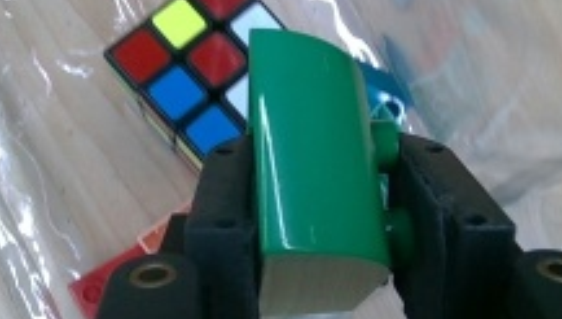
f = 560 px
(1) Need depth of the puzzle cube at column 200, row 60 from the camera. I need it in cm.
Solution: 19.5 centimetres.
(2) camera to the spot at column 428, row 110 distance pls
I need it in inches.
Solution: 10.5 inches.
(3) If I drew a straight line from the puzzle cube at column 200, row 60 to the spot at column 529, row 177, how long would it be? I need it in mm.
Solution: 171 millimetres.
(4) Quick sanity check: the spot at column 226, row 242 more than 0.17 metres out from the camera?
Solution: Nope.
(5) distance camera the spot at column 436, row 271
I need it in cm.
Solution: 7.7 centimetres.
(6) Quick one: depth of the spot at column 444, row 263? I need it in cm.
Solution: 7.4 centimetres.
